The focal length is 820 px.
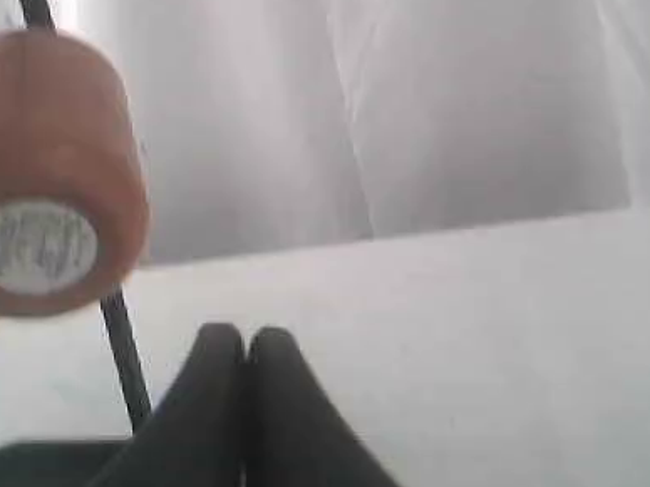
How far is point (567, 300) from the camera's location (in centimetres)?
60.6

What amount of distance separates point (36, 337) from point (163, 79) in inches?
10.88

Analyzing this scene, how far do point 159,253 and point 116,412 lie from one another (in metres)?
0.333

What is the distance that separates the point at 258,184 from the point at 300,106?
95 mm

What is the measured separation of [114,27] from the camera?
0.775 meters

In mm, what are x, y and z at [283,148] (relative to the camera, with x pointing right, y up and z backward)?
(-40, 95, -818)

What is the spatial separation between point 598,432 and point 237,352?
1.327 ft

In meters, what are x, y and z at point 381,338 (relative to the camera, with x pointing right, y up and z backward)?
(0.039, -0.067, -0.598)

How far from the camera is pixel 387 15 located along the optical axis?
75.5 centimetres

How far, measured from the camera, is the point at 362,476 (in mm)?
83

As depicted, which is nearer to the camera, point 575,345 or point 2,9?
point 575,345

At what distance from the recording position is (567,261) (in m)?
0.661

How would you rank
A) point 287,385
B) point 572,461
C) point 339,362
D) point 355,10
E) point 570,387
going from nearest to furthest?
point 287,385
point 572,461
point 570,387
point 339,362
point 355,10

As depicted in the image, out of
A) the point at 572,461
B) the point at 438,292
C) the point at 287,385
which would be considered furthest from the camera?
the point at 438,292

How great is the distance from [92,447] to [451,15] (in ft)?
1.599

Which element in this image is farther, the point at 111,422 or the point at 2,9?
the point at 2,9

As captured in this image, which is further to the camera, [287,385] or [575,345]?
[575,345]

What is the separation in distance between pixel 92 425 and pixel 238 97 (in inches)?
14.50

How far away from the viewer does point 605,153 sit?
0.793 meters

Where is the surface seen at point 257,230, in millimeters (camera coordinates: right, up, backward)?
(-70, 14, -858)

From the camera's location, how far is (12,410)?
588mm

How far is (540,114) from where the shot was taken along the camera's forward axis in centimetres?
78.3

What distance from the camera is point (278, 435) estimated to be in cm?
8.8
